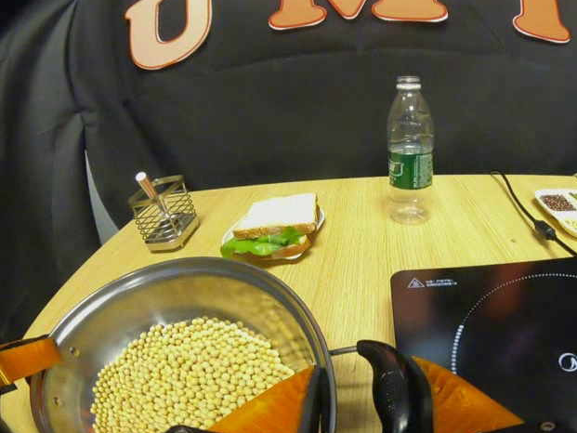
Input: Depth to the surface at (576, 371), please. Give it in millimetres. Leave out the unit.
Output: 96
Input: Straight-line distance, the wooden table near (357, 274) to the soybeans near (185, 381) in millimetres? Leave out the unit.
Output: 239
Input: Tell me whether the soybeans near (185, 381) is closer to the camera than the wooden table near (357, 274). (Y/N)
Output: Y.
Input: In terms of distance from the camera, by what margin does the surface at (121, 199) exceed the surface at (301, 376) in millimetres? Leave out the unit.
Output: 729
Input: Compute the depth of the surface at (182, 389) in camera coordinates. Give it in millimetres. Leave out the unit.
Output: 197
